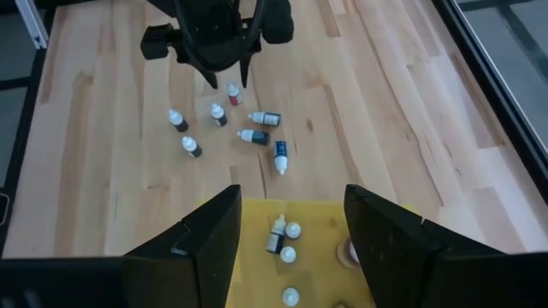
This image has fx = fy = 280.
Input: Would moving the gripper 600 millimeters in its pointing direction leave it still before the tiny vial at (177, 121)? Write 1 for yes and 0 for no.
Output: 0
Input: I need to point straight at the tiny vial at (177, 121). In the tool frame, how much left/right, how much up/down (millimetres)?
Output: 149 millimeters left; 44 millimeters down
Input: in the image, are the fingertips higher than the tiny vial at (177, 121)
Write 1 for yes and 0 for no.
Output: 0
